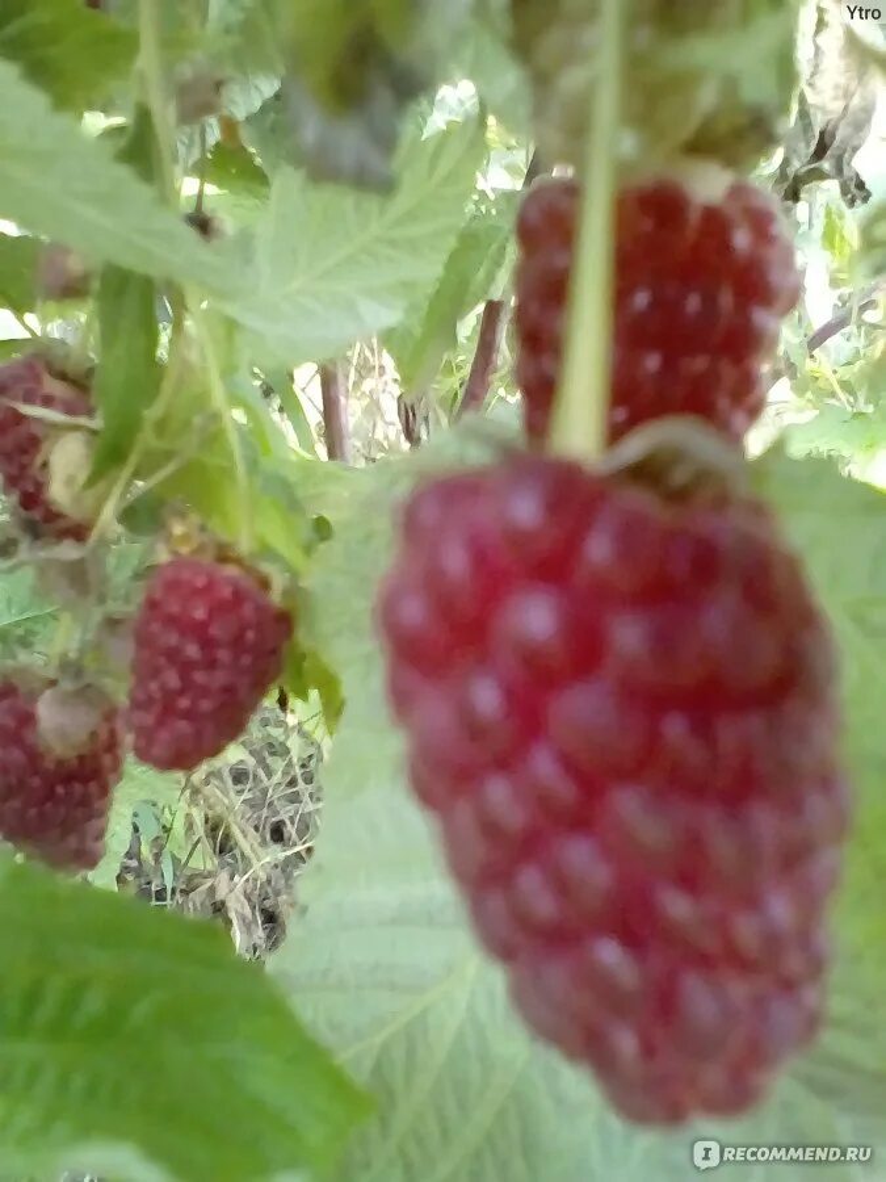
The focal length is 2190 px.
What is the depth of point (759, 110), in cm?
18.9
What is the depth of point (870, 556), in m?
0.225
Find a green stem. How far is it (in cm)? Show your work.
Position in the image: (225, 422)
Opposite edges: (196, 296), (251, 548)
Apparent size = √((251 - 196)² + (548 - 296)²) = 258 px
True size ≈ 3.3 cm
Depth = focal length × true size / apparent size = 2190 × 3.3 / 258 = 28.0 cm
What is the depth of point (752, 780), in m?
0.164
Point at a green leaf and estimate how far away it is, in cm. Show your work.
Position in the image: (127, 332)
Opposite edges: (114, 466), (143, 107)
Apparent size = √((143 - 114)² + (466 - 107)²) = 360 px
True size ≈ 4.2 cm
Depth = focal length × true size / apparent size = 2190 × 4.2 / 360 = 25.6 cm
